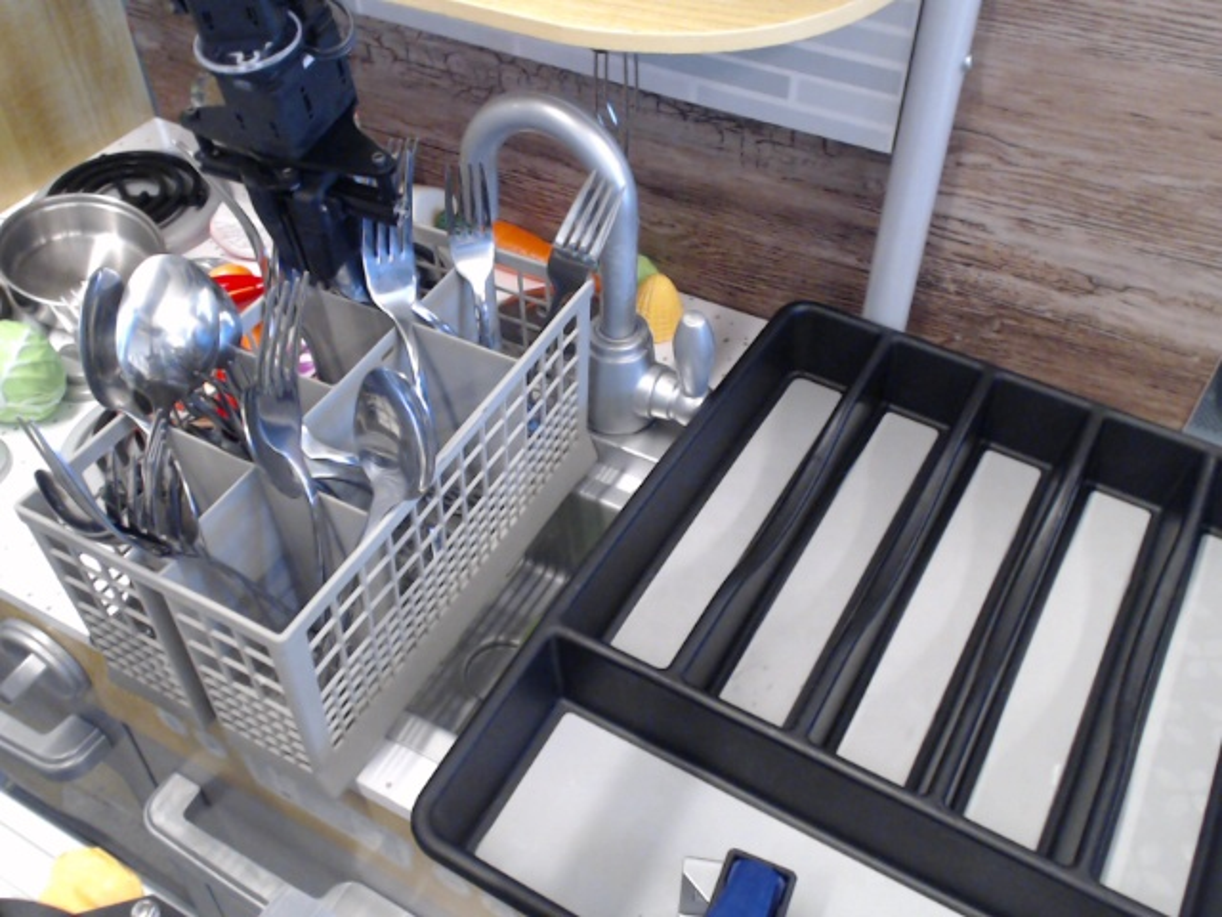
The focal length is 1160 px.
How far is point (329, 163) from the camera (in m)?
0.46
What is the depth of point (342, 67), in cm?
47.0
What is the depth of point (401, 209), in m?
0.47
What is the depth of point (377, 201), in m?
0.47
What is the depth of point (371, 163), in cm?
45.9
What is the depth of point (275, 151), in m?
0.46
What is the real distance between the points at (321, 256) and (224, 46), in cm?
10.0
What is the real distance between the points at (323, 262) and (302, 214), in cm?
2.7
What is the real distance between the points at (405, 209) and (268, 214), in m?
0.06
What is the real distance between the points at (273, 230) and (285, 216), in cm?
0.8
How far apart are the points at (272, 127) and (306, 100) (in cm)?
1.7
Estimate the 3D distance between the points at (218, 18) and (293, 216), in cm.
10.2
